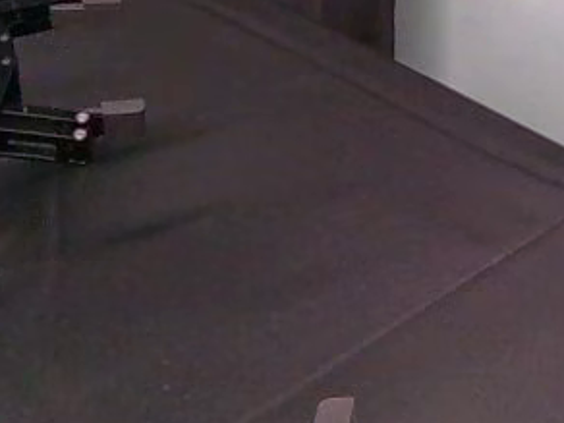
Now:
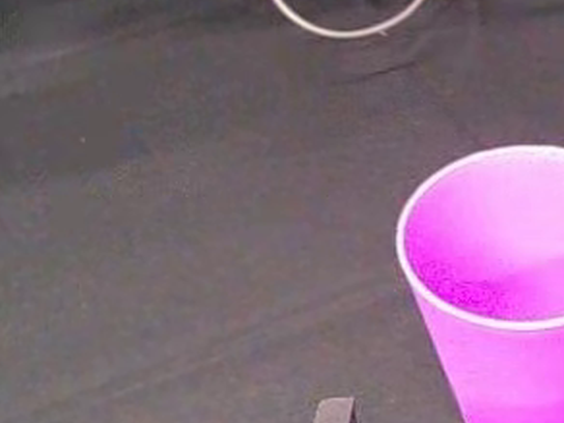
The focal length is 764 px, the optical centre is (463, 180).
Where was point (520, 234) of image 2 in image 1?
out of view
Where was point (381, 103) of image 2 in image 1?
out of view
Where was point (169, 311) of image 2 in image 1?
out of view
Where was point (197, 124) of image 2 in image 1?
out of view
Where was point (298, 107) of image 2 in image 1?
out of view
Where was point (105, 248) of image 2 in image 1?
out of view
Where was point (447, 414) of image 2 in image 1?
out of view
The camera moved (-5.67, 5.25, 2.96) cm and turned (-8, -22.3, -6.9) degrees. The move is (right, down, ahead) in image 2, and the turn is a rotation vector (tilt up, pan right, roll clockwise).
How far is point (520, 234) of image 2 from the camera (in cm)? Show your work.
Match in image 1: out of view, so can't triangulate
Estimated depth ≈ 22.9 cm
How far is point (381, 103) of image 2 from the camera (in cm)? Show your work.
Match in image 1: out of view, so can't triangulate
Estimated depth ≈ 38.3 cm
